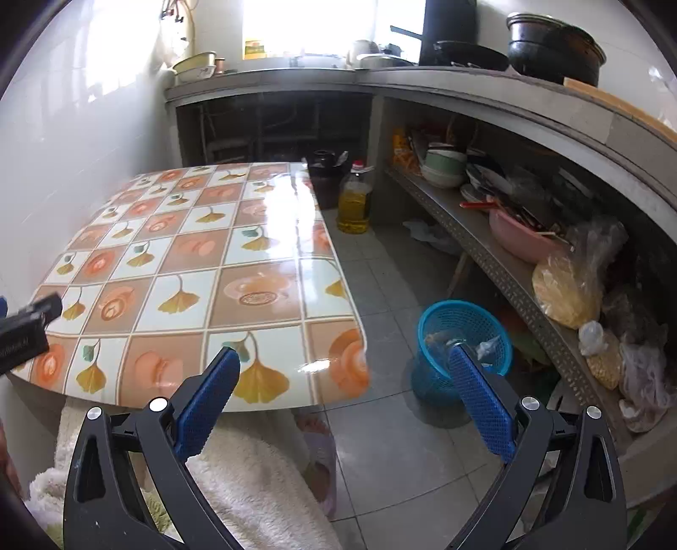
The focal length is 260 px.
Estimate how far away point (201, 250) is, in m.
0.32
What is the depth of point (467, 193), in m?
0.76
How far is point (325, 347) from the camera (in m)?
0.22
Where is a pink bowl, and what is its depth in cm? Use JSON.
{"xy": [516, 237], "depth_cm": 52.1}
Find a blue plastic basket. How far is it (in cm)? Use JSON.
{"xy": [431, 380], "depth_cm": 56.4}
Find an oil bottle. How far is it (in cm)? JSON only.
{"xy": [356, 190], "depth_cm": 115.7}
